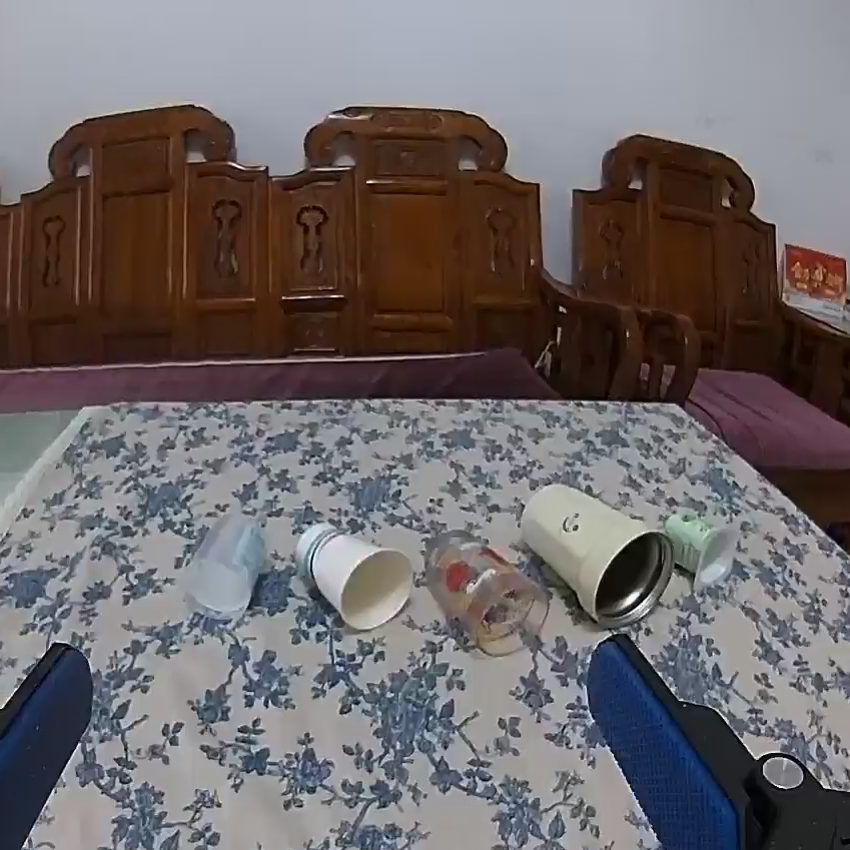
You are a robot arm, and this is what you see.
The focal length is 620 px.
Query: How far should the jaws open to grab the white paper cup at pixel <367, 584> (cm)?
Result: about 5.7cm
Query: Need the white paper cup at pixel <367, 584>'s length. In cm, please.
Result: about 9.8cm
